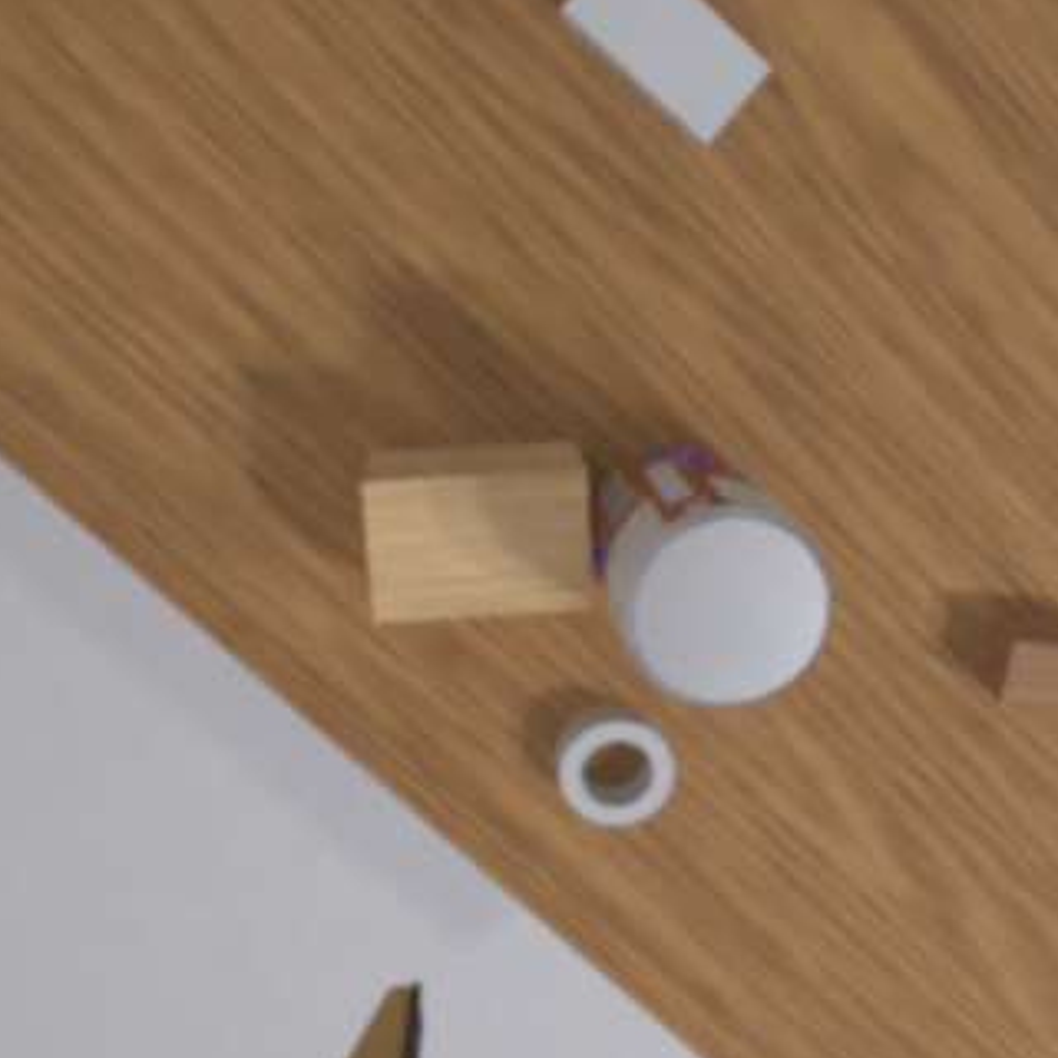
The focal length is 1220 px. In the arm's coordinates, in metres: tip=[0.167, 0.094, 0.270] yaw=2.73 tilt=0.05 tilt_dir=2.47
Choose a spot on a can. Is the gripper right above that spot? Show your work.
Can: at (709, 576)
Where the gripper would land: (574, 507)
Error right in the picture ≈ 0.040 m
Error up in the picture ≈ -0.011 m
Picture right, in the arm's axes = (cos(yaw), sin(yaw)) = (cos(2.73), sin(2.73)) = (-0.916, 0.400)
Picture up, in the arm's axes = (-sin(yaw), cos(yaw)) = (-0.400, -0.916)
Move = error right × picture right + error up × picture up = 0.040 × (-0.916, 0.400) + (-0.011) × (-0.400, -0.916) = (-0.032, 0.026) m
Goal = tip + move = (0.167, 0.094) + (-0.032, 0.026) = (0.135, 0.120) m
Length of the move = √((-0.032)² + 0.026²) = 0.041 m
Lined up (within 0.02 m)? 0.041 ≥ 0.02, so no
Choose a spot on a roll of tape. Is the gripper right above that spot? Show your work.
Roll of tape: at (626, 795)
Where the gripper would land: (574, 507)
Error right in the picture ≈ 0.027 m
Error up in the picture ≈ -0.143 m
Picture right, in the arm's axes = (cos(yaw), sin(yaw)) = (cos(2.73), sin(2.73)) = (-0.916, 0.400)
Picture up, in the arm's axes = (-sin(yaw), cos(yaw)) = (-0.400, -0.916)
Move = error right × picture right + error up × picture up = 0.027 × (-0.916, 0.400) + (-0.143) × (-0.400, -0.916) = (0.032, 0.142) m
Goal = tip + move = (0.167, 0.094) + (0.032, 0.142) = (0.199, 0.236) m
Length of the move = √(0.032² + 0.142²) = 0.146 m
Lined up (within 0.02 m)? 0.146 ≥ 0.02, so no
